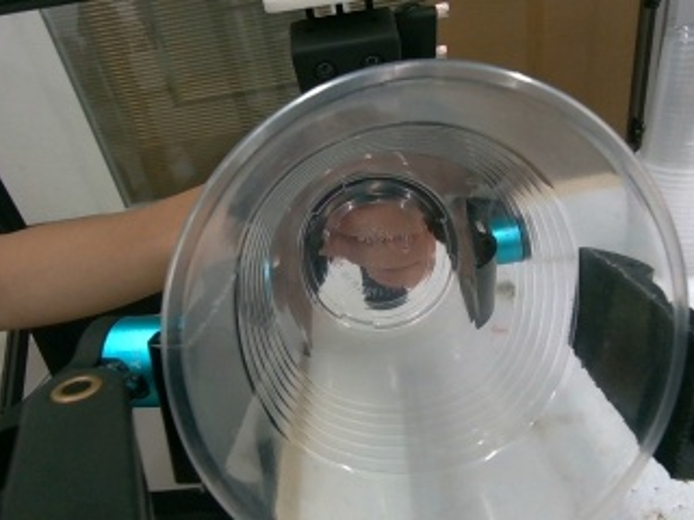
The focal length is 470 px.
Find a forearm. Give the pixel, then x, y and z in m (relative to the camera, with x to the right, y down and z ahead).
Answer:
[63,269], at (-0.221, 0.008, 0.378)

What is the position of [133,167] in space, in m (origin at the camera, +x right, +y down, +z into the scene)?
(-1.084, -0.470, 2.449)

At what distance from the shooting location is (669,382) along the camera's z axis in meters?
0.066

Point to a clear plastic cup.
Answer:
(421, 293)

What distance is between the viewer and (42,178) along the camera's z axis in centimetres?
242.2

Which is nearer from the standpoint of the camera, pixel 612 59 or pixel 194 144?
pixel 612 59

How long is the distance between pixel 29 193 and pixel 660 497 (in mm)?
2864

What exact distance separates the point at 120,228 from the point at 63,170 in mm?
2423

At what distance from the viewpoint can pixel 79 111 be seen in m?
2.313

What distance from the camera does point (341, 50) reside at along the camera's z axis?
0.193 m

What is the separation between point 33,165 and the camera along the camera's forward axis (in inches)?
94.16

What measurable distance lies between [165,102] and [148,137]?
198mm

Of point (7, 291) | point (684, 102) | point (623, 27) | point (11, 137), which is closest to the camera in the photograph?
point (684, 102)

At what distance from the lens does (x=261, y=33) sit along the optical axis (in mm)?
2228

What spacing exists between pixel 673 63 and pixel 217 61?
2.272 m

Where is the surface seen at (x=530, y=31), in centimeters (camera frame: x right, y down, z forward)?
(65.2, -81.4, 163.6)

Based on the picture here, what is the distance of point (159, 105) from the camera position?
2325 millimetres

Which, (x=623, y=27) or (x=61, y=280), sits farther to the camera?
(x=623, y=27)

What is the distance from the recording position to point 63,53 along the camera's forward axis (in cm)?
218.1
